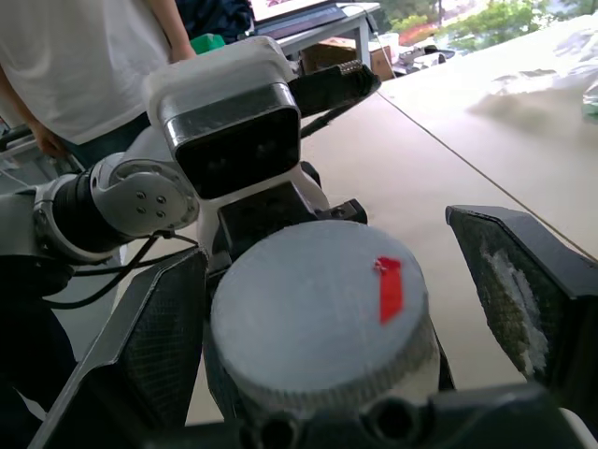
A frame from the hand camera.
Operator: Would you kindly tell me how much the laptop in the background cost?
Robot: I'm afraid I can't tell its price from the photo.
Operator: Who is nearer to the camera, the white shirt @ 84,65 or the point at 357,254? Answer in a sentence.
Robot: Pretty sure it's the point at 357,254.
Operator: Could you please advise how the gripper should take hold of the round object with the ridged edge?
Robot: Grip it firmly around its sides.
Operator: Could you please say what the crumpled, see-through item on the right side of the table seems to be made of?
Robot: It seems to be made of thin, clear plastic.
